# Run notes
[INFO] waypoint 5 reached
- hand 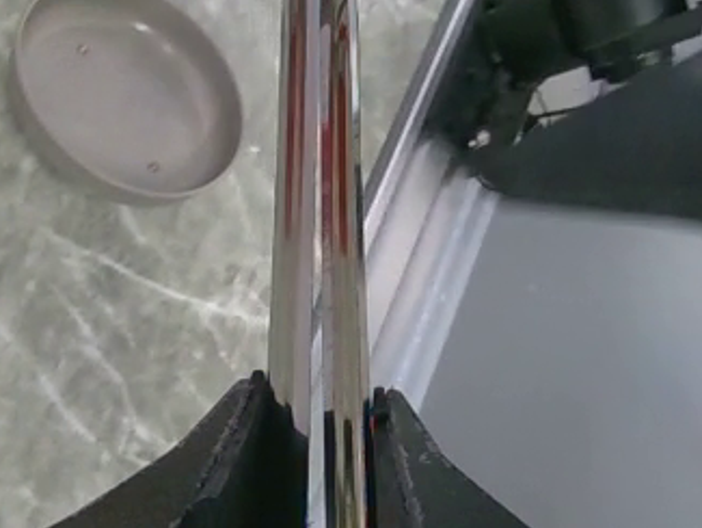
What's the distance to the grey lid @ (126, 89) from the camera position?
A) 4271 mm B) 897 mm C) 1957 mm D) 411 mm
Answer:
D
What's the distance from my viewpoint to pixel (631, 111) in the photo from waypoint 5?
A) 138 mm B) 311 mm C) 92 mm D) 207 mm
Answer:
D
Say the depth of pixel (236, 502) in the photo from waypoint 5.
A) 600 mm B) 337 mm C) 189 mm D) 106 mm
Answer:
D
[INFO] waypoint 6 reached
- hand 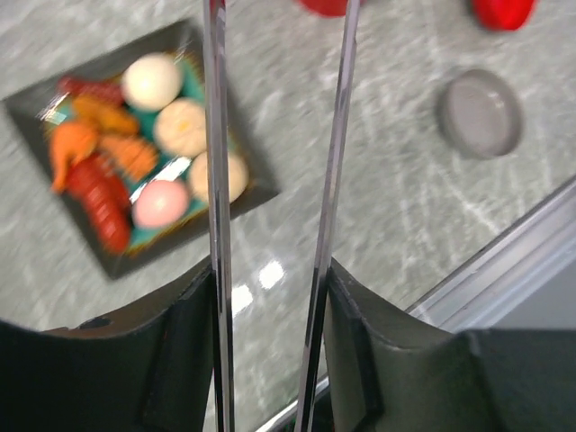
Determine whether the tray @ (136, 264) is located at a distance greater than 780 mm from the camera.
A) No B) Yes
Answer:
A
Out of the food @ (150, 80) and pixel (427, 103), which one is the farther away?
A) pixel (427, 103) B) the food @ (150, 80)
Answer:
A
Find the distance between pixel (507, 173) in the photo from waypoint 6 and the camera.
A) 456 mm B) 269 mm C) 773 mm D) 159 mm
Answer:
A
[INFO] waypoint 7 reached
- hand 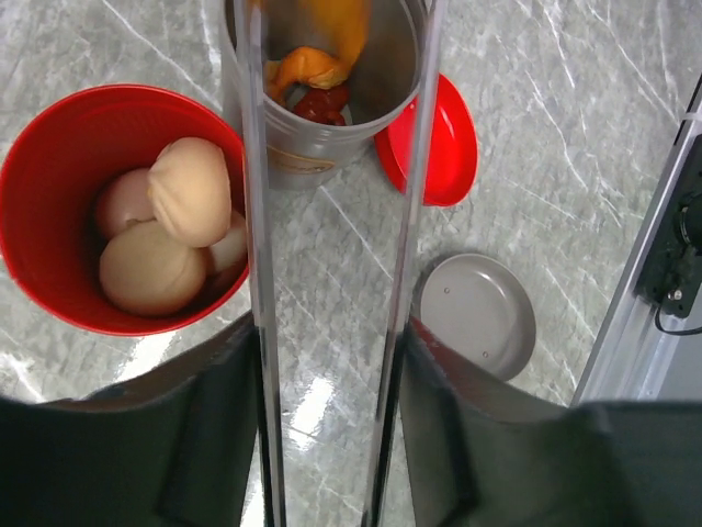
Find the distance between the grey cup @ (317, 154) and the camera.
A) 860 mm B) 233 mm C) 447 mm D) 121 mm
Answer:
B
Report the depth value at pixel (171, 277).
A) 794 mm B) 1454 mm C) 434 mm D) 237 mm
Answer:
D
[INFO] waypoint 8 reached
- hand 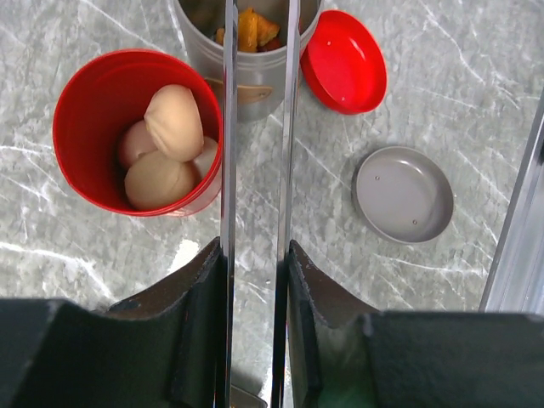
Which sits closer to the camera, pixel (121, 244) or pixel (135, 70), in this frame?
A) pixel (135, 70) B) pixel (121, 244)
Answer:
A
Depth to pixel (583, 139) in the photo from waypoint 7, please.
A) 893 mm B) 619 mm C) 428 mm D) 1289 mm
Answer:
C
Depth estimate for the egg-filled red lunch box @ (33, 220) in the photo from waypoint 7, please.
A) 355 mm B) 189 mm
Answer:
B
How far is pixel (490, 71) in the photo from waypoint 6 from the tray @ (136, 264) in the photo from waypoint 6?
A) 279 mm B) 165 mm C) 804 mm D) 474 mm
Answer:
D
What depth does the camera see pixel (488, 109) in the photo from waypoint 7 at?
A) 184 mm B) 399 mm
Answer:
B
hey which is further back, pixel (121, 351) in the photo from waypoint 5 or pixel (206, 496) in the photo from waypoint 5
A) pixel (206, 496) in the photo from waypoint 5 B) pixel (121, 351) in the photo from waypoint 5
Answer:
B
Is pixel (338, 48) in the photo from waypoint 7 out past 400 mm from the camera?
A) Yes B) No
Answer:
B
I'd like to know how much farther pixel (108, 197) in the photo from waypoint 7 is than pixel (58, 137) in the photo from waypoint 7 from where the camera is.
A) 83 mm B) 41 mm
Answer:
A
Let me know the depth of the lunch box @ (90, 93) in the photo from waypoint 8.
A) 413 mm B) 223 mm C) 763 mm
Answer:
B
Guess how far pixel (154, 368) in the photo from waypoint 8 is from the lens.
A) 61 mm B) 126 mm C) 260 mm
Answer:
A
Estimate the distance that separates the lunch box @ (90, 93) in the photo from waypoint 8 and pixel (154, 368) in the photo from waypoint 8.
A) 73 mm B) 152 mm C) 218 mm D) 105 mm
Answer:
C
